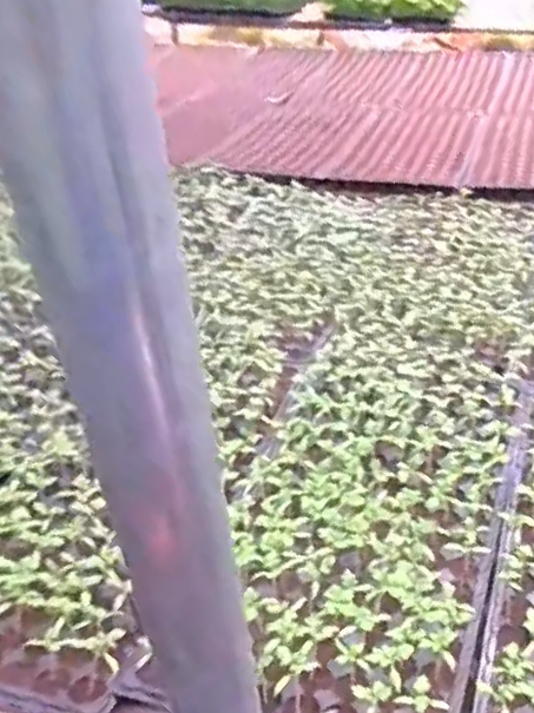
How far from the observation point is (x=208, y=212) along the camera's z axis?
1.511 meters

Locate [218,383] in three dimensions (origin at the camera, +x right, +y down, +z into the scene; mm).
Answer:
(-60, 38, 985)

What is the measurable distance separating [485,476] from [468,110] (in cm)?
149.6

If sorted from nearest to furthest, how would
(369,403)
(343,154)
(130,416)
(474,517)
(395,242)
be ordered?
(130,416)
(474,517)
(369,403)
(395,242)
(343,154)

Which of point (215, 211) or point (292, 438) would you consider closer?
point (292, 438)

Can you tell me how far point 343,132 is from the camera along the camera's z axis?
2017 mm

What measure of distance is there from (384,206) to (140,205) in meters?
1.269

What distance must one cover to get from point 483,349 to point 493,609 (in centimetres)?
44.5

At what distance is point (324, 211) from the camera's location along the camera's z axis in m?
1.499

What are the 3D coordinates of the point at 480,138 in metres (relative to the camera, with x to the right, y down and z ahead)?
(0.521, -0.520, 1.856)

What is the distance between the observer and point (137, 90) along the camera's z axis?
0.923 ft

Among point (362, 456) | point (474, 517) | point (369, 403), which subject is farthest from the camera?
point (369, 403)

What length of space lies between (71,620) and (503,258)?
3.076 feet

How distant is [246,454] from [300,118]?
1.447 m

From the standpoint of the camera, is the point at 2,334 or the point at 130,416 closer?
the point at 130,416

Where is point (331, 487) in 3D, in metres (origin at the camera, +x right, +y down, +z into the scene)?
(0.070, 0.141, 0.787)

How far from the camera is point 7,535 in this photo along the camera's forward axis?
30.93 inches

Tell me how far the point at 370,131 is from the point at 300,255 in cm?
77.4

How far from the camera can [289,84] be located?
234.1cm

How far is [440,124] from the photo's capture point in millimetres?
1980

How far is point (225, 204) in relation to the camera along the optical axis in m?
1.564

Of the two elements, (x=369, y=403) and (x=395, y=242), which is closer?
(x=369, y=403)

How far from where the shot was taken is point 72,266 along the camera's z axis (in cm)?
30.8
